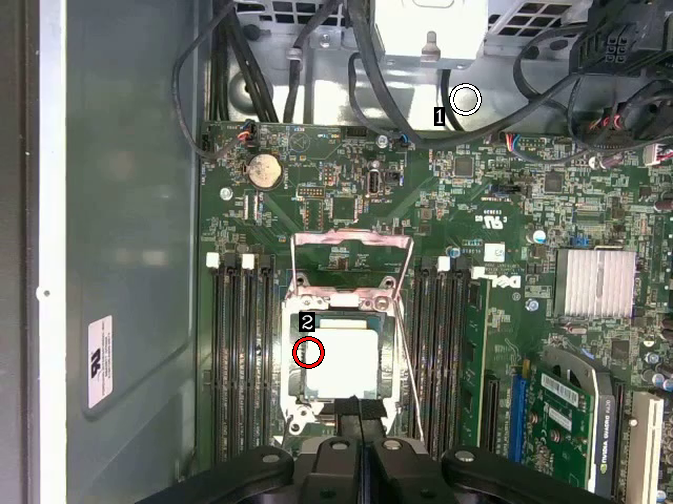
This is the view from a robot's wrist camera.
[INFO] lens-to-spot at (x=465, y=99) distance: 27.6 cm
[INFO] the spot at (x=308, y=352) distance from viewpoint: 25.9 cm
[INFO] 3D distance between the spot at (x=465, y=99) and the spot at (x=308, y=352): 19.5 cm
